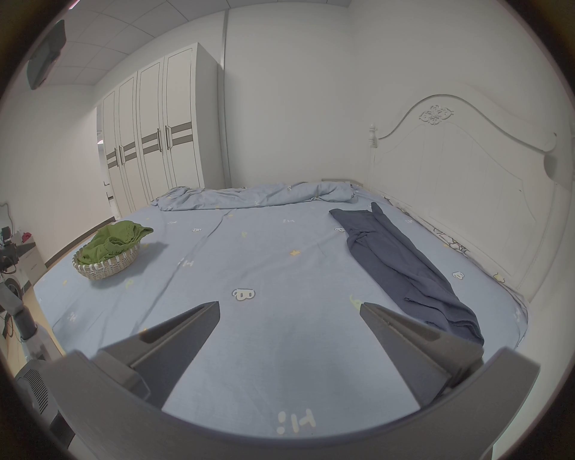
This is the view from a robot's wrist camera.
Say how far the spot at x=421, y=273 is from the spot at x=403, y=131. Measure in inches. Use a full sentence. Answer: As the crow flies, the spot at x=421, y=273 to the spot at x=403, y=131 is 35.7 in.
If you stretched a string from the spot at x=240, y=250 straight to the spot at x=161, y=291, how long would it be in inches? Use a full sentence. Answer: The distance separating the spot at x=240, y=250 and the spot at x=161, y=291 is roughly 10.0 in.
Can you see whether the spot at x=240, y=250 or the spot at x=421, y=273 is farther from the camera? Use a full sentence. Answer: Of the spot at x=240, y=250 and the spot at x=421, y=273, the more remote from the camera is the spot at x=240, y=250.
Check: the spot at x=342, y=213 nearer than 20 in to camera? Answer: no
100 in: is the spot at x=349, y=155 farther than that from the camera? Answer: no
